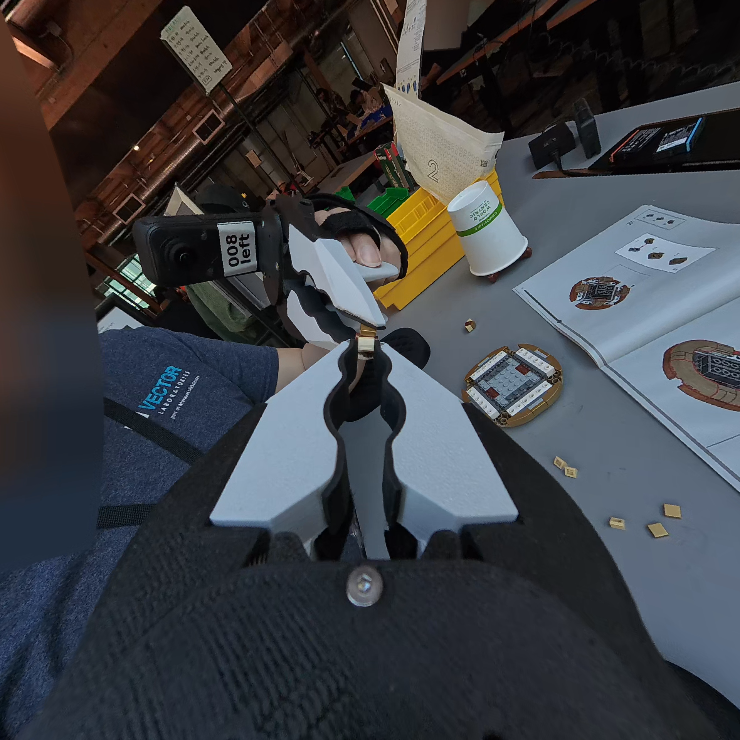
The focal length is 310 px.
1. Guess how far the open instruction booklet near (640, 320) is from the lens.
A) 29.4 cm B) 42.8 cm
A) 29.4 cm
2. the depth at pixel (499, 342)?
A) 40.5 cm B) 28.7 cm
A) 40.5 cm
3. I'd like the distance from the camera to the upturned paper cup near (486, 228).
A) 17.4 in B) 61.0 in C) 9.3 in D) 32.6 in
A) 17.4 in
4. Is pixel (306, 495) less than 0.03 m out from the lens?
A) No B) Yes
A) No
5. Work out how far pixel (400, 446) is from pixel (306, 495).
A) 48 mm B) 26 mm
B) 26 mm
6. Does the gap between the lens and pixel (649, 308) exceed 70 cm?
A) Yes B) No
B) No
